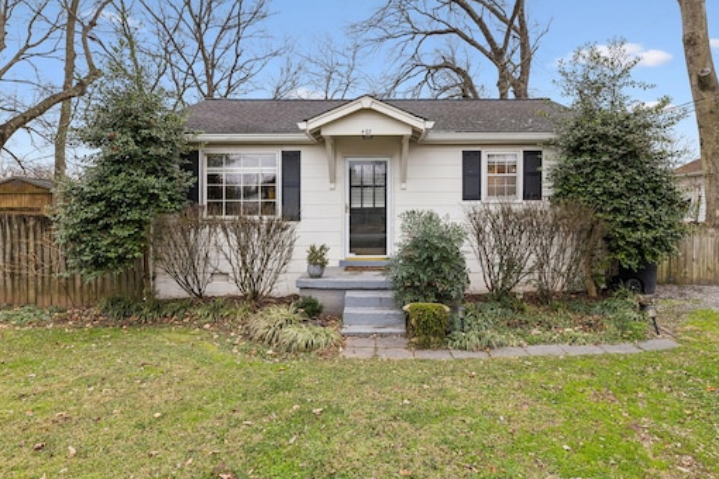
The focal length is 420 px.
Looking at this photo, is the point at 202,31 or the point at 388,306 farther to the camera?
the point at 202,31

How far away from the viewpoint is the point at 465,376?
4375 millimetres

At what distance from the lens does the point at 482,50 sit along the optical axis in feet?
64.8

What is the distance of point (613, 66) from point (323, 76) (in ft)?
55.0

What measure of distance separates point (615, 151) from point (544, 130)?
136cm

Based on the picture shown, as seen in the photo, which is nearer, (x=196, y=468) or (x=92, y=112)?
(x=196, y=468)

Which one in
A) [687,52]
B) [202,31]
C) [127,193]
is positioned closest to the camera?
[127,193]

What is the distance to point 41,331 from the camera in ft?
19.5

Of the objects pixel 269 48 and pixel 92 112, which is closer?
pixel 92 112

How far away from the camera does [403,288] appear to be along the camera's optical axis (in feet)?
19.6

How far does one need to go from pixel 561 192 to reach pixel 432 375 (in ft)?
14.6

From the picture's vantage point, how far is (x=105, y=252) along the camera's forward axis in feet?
19.9

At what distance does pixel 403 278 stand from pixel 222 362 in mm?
2587

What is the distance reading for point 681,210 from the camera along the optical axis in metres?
6.84

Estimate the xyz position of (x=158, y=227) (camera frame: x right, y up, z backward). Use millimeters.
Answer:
(-3227, 203, -6598)

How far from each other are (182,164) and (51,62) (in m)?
11.2

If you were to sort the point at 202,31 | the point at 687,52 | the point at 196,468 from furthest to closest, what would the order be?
the point at 202,31 → the point at 687,52 → the point at 196,468

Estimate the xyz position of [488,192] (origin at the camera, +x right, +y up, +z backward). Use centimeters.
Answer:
(241, 90, -779)

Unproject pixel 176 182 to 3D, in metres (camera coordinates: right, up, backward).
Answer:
(-3.03, 0.95, -6.77)

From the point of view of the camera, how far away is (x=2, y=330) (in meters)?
5.98

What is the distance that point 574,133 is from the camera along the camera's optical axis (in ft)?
22.6

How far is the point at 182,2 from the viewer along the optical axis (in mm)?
18217

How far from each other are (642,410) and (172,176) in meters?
6.76
